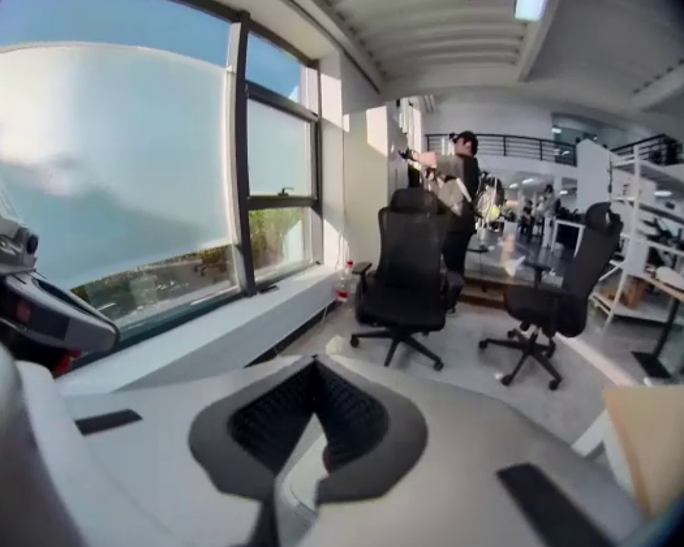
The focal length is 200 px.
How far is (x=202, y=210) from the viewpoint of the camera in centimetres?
98.7

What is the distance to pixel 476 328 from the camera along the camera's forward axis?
1627 mm

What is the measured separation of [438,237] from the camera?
50.47 inches

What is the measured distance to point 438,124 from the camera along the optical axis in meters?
4.306

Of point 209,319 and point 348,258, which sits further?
point 348,258

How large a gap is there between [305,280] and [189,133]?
4.448ft

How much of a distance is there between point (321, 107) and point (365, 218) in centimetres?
119.8

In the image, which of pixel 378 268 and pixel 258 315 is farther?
pixel 378 268

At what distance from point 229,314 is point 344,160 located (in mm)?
1576

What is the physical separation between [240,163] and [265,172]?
0.280m

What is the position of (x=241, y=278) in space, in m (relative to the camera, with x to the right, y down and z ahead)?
(-0.704, 0.040, 1.279)

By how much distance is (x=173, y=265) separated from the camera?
0.922 metres

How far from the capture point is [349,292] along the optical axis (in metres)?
1.782

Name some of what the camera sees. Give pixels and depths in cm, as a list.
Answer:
- person [461, 175]: 139.0 cm

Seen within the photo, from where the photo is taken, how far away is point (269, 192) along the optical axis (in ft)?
4.510

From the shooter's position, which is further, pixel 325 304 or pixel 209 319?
pixel 325 304

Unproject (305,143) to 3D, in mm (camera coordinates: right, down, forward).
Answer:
(-315, -1204, 1584)

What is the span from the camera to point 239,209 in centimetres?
111.1
